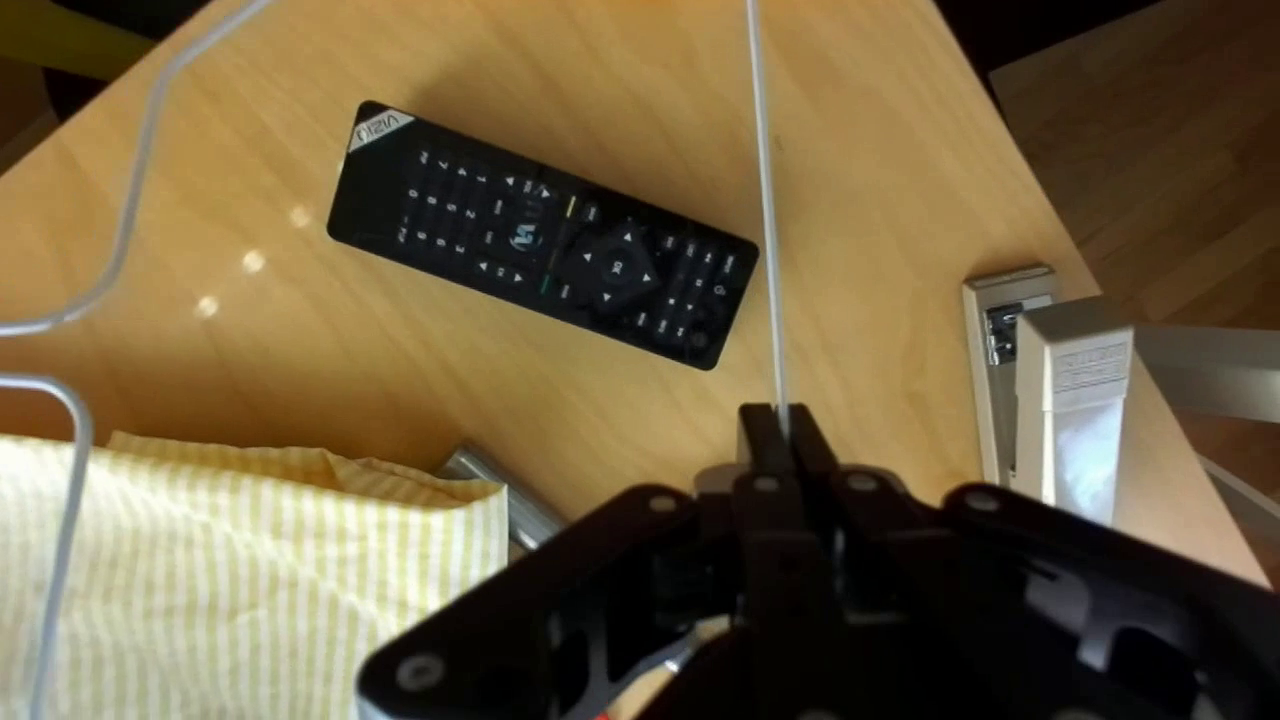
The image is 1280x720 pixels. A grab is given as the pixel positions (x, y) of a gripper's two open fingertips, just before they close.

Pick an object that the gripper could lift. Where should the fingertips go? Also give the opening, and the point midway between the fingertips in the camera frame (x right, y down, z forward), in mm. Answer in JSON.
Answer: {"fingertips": [[520, 325], [580, 148]], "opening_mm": 78, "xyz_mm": [-40, -53, 307]}

